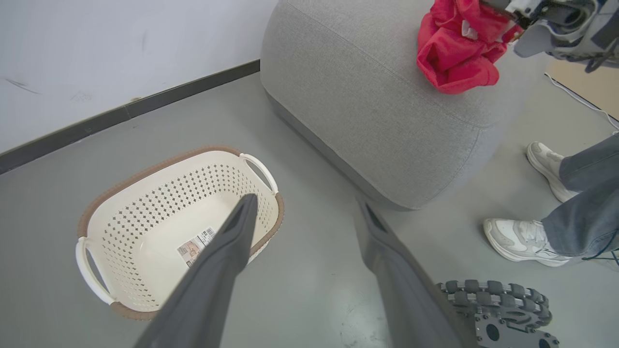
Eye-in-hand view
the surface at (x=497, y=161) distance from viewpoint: 825 mm
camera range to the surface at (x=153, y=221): 488 mm
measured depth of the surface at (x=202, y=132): 694 mm
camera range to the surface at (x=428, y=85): 385 mm
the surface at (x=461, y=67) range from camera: 352 mm
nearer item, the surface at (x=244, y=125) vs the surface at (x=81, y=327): the surface at (x=81, y=327)
